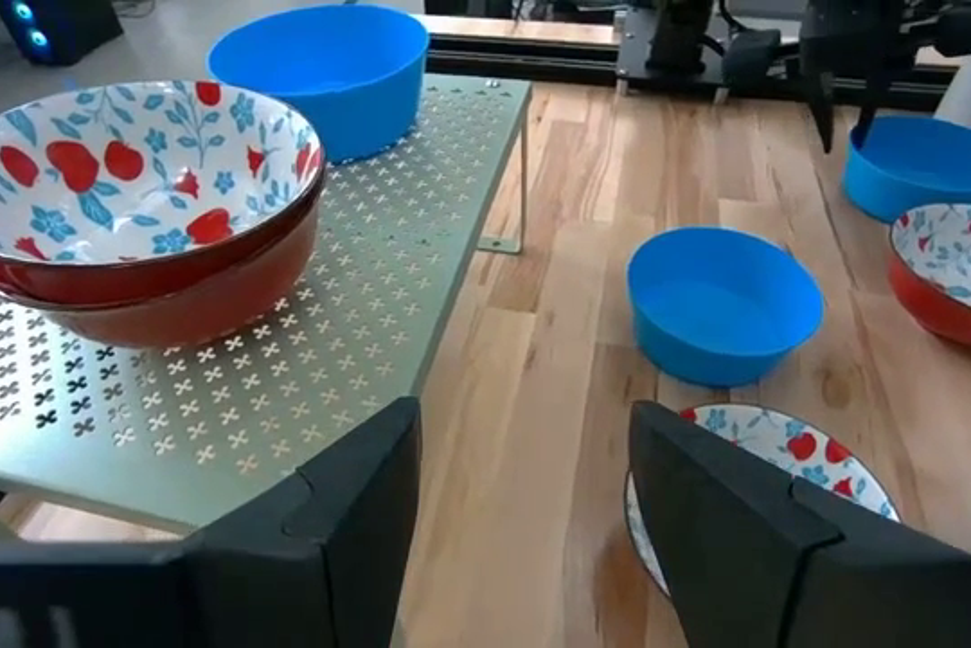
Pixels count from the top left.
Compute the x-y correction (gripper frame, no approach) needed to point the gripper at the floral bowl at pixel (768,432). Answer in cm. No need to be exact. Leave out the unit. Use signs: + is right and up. [14, -10]
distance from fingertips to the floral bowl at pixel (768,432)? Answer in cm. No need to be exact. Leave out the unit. 24
